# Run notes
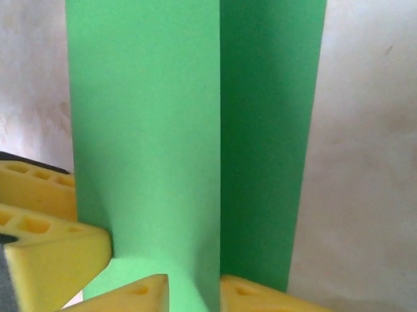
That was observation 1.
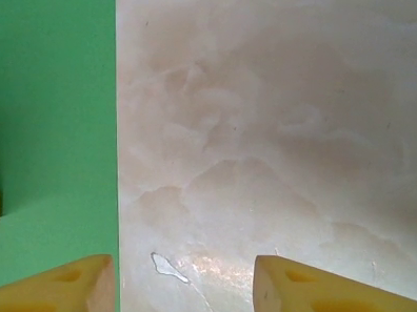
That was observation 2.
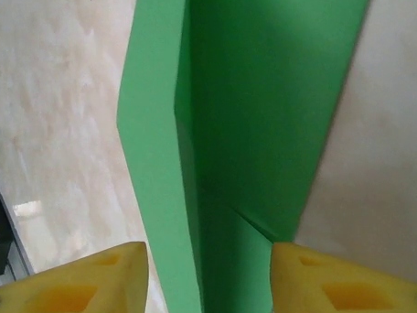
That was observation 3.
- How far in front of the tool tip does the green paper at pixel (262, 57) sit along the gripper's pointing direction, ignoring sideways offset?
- The green paper at pixel (262, 57) is 0.038 m ahead.
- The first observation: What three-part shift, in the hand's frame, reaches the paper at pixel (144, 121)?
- That's 0.016 m to the left, 0.043 m up and 0.032 m forward.
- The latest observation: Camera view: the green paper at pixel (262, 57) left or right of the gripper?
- Right.
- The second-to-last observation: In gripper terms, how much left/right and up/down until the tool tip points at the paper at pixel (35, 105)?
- The move is 0.063 m to the left and 0.001 m up.
